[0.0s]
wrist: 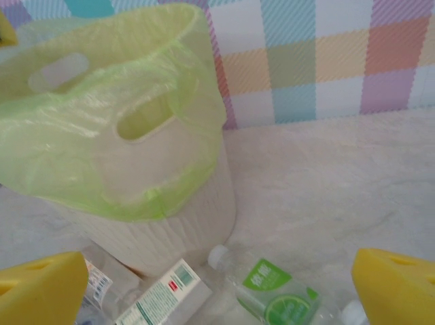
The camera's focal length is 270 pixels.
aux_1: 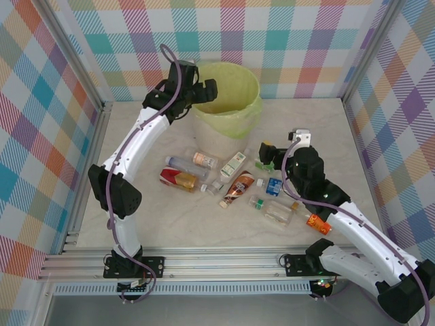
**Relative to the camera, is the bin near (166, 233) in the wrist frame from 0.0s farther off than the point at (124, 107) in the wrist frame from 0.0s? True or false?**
True

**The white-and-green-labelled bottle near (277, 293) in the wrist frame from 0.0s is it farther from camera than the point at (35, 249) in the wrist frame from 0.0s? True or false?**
False

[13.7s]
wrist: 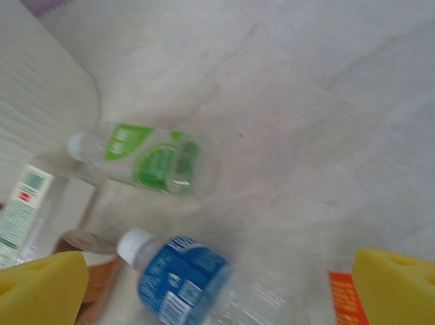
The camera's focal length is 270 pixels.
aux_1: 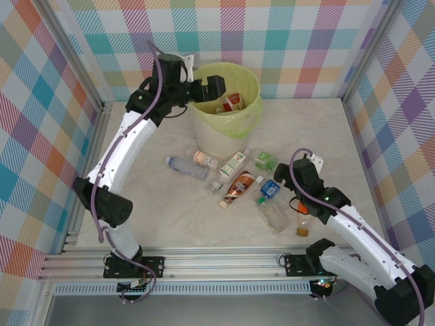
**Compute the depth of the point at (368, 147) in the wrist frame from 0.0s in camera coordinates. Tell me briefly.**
About 47.5 centimeters from the camera.

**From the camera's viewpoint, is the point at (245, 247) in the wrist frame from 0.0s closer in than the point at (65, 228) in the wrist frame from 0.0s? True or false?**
True

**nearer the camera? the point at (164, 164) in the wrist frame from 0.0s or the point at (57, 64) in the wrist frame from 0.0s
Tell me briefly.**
The point at (164, 164) in the wrist frame from 0.0s is in front.

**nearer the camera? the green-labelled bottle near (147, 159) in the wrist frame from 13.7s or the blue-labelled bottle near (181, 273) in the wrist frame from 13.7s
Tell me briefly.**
The nearer one is the blue-labelled bottle.

